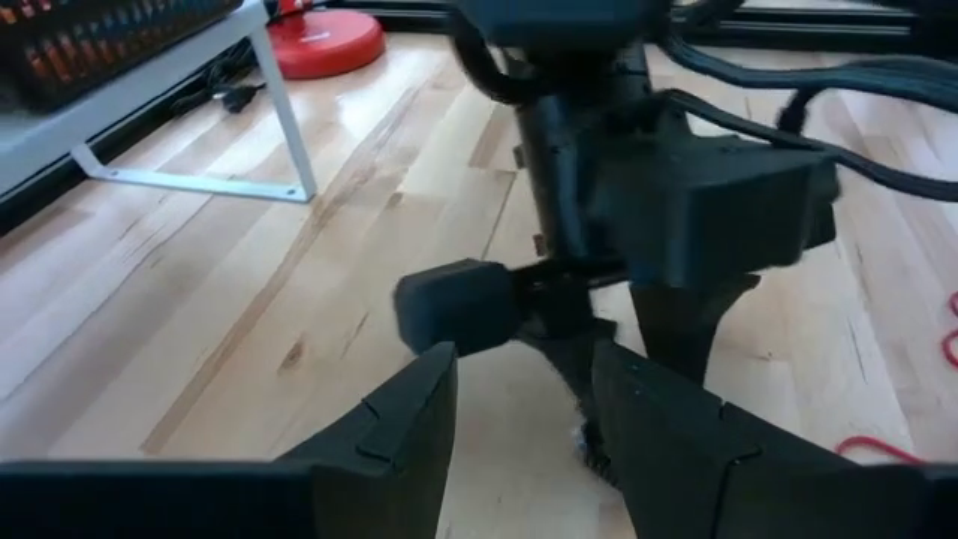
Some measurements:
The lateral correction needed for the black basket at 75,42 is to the left.
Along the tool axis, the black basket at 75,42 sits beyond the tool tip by 0.108 m.
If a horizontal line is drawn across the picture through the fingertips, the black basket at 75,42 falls above it.
